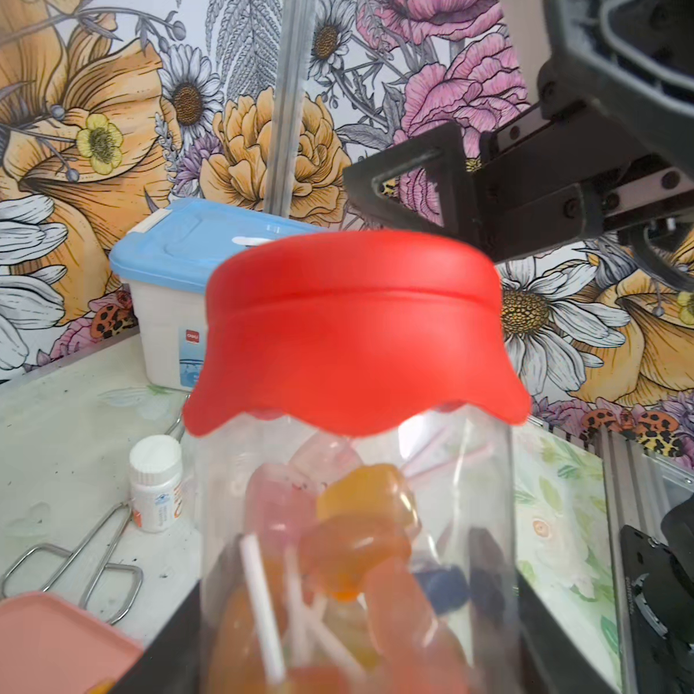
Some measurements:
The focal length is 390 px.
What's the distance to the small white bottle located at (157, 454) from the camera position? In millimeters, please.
350 mm
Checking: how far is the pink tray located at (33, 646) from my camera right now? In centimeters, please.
28.7 cm
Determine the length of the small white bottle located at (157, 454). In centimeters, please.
9.0 cm
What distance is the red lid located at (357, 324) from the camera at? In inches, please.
2.5 in
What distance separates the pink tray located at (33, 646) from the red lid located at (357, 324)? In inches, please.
15.6 in
